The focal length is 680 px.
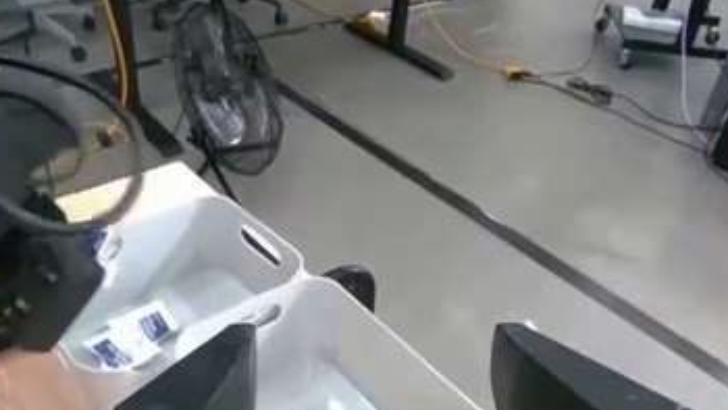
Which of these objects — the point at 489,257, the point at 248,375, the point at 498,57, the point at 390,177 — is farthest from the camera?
the point at 498,57

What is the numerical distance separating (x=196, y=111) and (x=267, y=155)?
392mm

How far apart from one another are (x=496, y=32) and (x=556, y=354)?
3651mm

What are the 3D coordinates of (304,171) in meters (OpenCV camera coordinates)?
(-0.210, -0.114, 2.346)

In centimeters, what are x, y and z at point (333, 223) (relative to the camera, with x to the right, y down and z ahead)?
(-9.8, 6.0, 212.1)

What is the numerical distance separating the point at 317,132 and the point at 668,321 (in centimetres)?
136.8

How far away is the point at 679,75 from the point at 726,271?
1448 millimetres

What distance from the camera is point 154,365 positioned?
0.52 metres

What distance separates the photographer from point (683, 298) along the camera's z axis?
6.511 feet

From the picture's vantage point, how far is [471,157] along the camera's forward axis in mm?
2534

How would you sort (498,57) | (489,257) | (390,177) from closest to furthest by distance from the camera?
(489,257) → (390,177) → (498,57)

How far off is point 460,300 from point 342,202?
0.54m

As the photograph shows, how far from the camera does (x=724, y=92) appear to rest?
2744 millimetres

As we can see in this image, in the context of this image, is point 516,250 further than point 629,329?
Yes

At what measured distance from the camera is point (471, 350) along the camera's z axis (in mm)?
1732

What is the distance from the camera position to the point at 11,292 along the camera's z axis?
329 mm

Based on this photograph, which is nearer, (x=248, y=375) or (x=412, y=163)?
(x=248, y=375)

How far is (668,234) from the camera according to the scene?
7.373 feet

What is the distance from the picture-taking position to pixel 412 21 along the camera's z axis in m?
3.64

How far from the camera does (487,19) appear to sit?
3738 mm

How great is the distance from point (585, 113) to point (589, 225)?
2.765 feet

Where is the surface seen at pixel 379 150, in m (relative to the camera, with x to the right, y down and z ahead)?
(0.052, -0.198, 2.522)

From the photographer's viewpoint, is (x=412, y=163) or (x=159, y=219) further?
(x=412, y=163)
